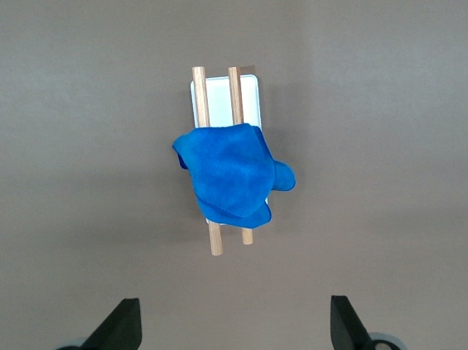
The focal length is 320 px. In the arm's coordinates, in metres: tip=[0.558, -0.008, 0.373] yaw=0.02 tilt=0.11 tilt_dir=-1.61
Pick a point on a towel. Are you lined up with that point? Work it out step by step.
Towel: pixel (230, 175)
Spot straight below the gripper: (250, 192)
Error right in the picture ~ -0.024 m
Error up in the picture ~ 0.024 m
Picture right, in the arm's axes = (cos(yaw), sin(yaw)) = (cos(0.02), sin(0.02)) = (1.000, 0.020)
Picture up, in the arm's axes = (-sin(yaw), cos(yaw)) = (-0.020, 1.000)
Move = error right * picture right + error up * picture up = -0.024 * (1.000, 0.020) + 0.024 * (-0.020, 1.000) = (-0.024, 0.024) m
Goal = tip + move = (0.558, -0.008) + (-0.024, 0.024) = (0.534, 0.016) m
Distance to move = sqrt((-0.024)**2 + 0.024**2) = 0.034 m
Lined up (within 0.02 m)? 0.034 >= 0.02, so no
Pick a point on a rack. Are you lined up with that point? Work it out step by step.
Rack: pixel (236, 95)
Spot straight below the gripper: (250, 192)
Error right in the picture ~ -0.016 m
Error up in the picture ~ 0.121 m
Picture right, in the arm's axes = (cos(yaw), sin(yaw)) = (cos(0.02), sin(0.02)) = (1.000, 0.020)
Picture up, in the arm's axes = (-sin(yaw), cos(yaw)) = (-0.020, 1.000)
Move = error right * picture right + error up * picture up = -0.016 * (1.000, 0.020) + 0.121 * (-0.020, 1.000) = (-0.018, 0.121) m
Goal = tip + move = (0.558, -0.008) + (-0.018, 0.121) = (0.540, 0.113) m
Distance to move = sqrt((-0.018)**2 + 0.121**2) = 0.122 m
Lined up (within 0.02 m)? 0.122 >= 0.02, so no
